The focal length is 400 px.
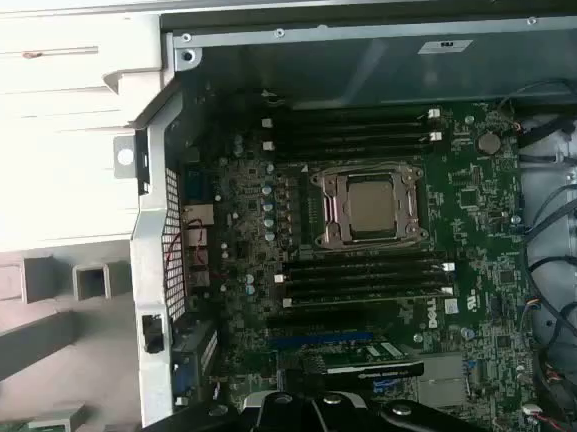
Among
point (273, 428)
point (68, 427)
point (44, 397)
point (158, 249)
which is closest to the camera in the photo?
point (273, 428)

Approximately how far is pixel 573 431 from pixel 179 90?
0.43 m

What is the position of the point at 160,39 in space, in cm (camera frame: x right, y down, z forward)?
(-6.8, -9.4, 20.8)

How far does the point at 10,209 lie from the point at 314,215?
285 mm

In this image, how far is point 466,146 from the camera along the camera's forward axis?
37.0 cm

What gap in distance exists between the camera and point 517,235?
0.37 metres

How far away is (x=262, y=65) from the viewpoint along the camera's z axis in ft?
0.85

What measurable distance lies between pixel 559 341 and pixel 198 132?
37.1 centimetres

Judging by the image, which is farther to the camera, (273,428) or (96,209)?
(96,209)

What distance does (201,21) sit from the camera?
21.0cm

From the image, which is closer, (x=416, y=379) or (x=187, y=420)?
(x=187, y=420)

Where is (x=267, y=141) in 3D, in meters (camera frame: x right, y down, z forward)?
(-0.019, -0.065, 0.347)

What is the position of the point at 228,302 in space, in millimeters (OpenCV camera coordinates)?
(-54, 77, 350)

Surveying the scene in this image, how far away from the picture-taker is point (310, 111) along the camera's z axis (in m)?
0.36

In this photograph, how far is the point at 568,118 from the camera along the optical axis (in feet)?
1.25

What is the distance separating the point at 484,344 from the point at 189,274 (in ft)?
0.89

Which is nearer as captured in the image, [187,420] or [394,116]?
[187,420]

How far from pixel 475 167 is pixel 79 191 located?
37.0 cm

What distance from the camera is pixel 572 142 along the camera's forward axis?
383mm

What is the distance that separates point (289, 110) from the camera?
0.36 m

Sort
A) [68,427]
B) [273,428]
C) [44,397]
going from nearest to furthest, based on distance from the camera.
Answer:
[273,428], [68,427], [44,397]

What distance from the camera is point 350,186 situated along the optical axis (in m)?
0.36

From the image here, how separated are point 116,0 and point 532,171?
433 mm
